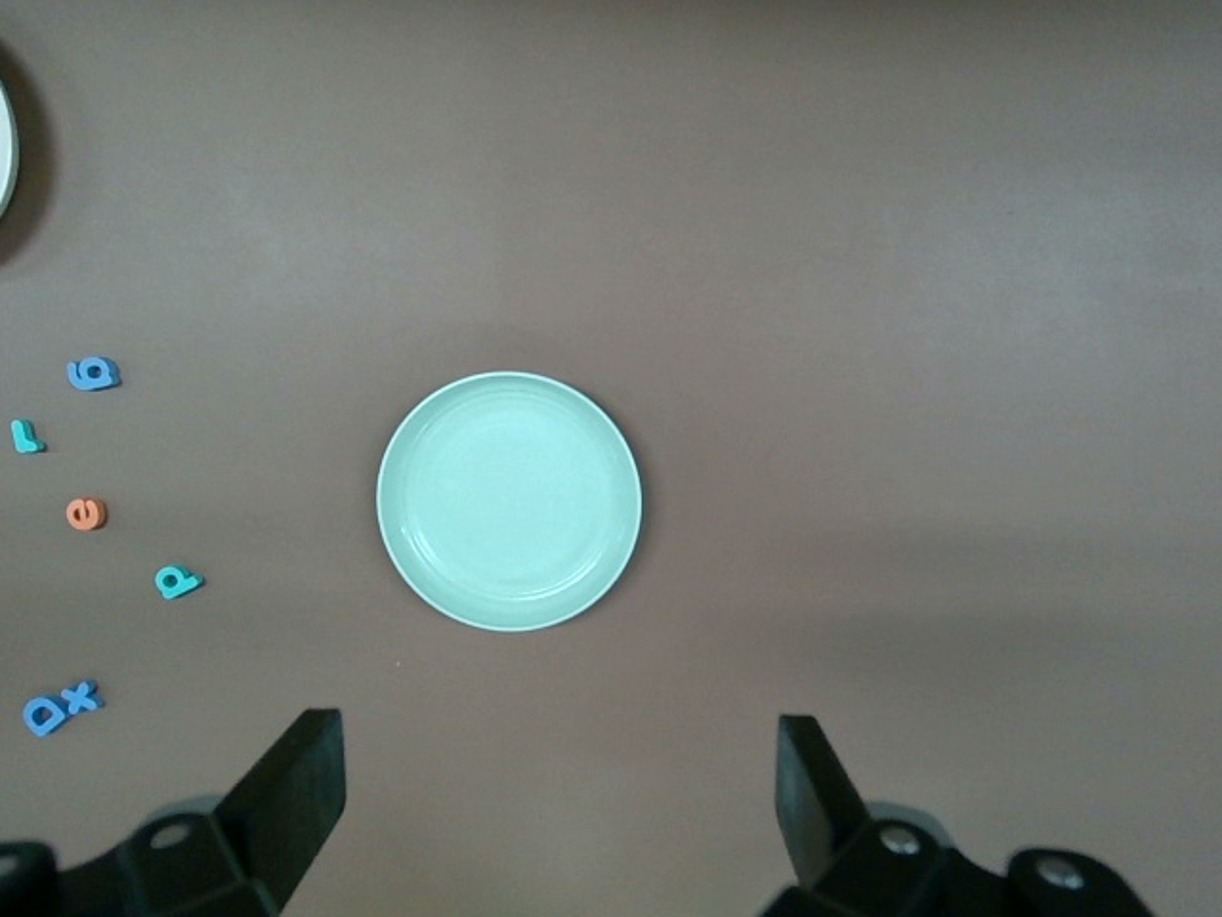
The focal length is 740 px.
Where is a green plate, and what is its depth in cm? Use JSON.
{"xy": [506, 478], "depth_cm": 57.2}
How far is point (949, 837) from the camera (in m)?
0.607
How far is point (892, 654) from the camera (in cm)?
59.0
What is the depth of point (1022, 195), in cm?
54.1
